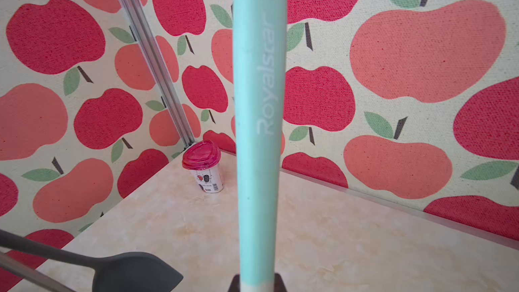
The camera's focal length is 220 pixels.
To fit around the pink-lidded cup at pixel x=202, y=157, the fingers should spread 83 mm.
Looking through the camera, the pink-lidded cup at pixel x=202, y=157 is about 541 mm away.
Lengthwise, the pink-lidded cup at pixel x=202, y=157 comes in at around 118 mm.
